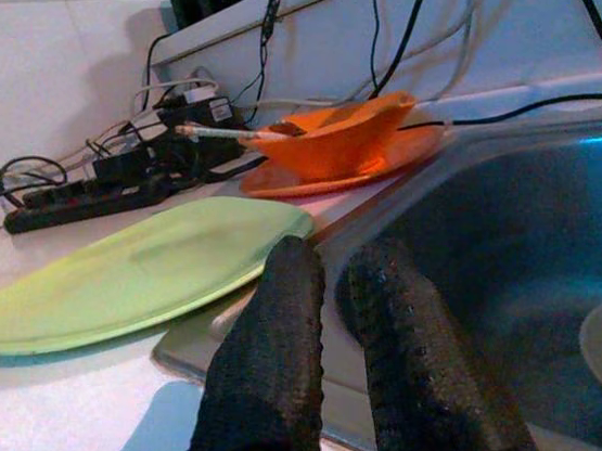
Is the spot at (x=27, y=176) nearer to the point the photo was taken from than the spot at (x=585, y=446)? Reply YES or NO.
NO
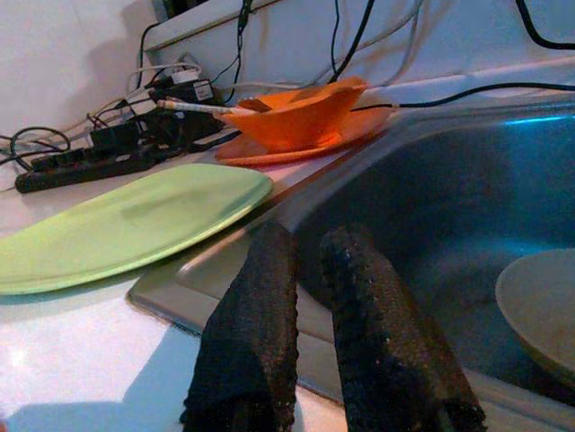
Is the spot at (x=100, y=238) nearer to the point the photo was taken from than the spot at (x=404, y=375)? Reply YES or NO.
NO
